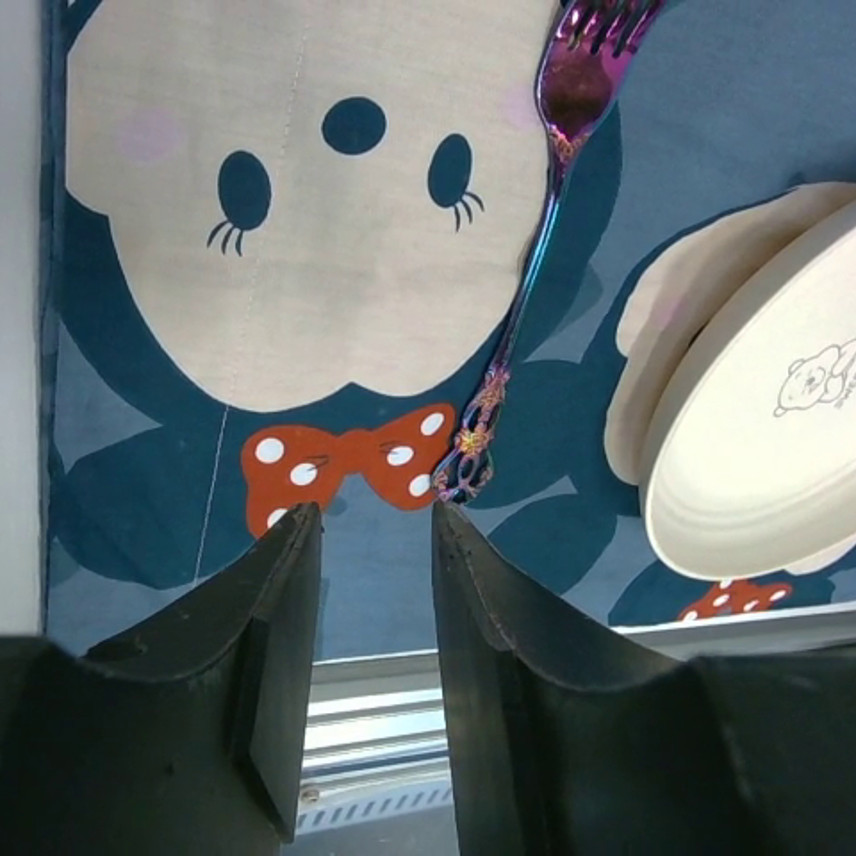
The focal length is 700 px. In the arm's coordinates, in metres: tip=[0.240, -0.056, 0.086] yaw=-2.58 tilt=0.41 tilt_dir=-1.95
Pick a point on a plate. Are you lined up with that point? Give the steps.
Plate: pixel (806, 411)
Going straight down, the gripper lands at: (295, 358)
Offset right in the picture ≈ 0.222 m
Offset up in the picture ≈ -0.070 m
Picture right, in the arm's axes = (cos(yaw), sin(yaw)) = (cos(-2.58), sin(-2.58)) = (-0.846, -0.533)
Picture up, in the arm's axes = (-sin(yaw), cos(yaw)) = (0.533, -0.846)
Move = offset right × picture right + offset up × picture up = 0.222 × (-0.846, -0.533) + (-0.070) × (0.533, -0.846) = (-0.225, -0.059) m
New position = tip + move = (0.240, -0.056) + (-0.225, -0.059) = (0.015, -0.115) m
Distance to move = √((-0.225)² + (-0.059)²) = 0.233 m
Lined up (within 0.02 m)? 0.233 ≥ 0.02, so no
